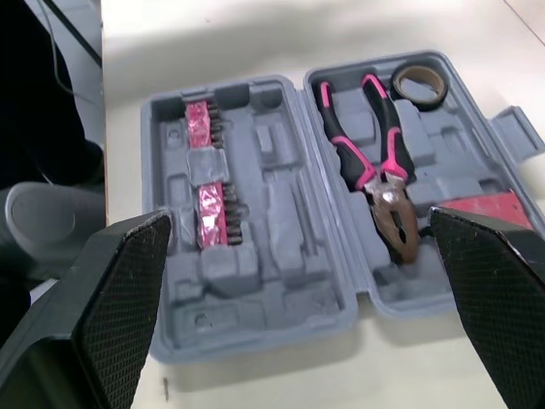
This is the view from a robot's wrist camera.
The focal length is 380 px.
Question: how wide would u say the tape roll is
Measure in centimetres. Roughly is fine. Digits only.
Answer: 4

